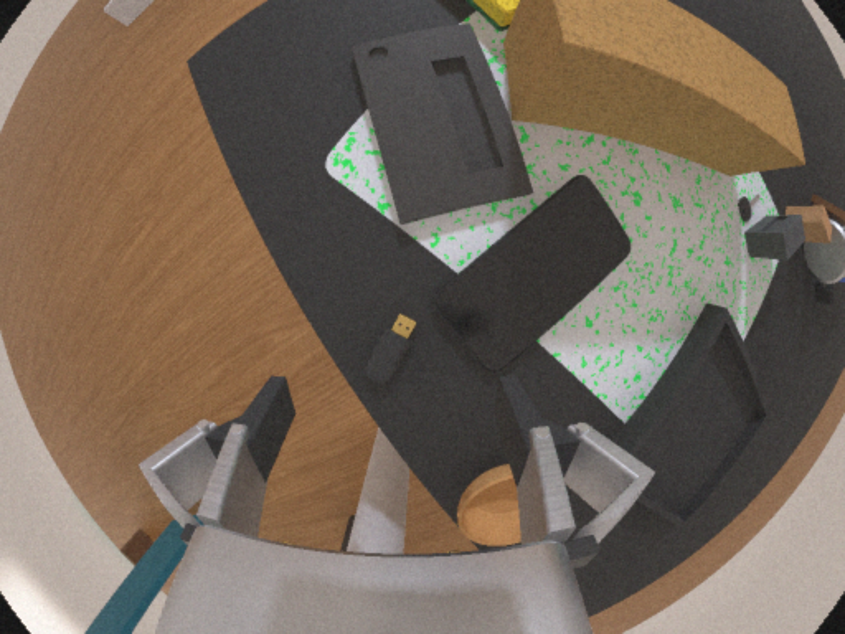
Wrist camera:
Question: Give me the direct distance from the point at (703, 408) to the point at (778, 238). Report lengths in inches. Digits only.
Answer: 7.2

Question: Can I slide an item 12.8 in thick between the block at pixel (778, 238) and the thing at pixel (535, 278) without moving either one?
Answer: No

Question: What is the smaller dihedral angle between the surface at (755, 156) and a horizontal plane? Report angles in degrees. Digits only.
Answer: 90

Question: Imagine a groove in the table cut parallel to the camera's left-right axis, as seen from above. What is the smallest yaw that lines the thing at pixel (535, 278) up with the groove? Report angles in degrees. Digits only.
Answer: 41

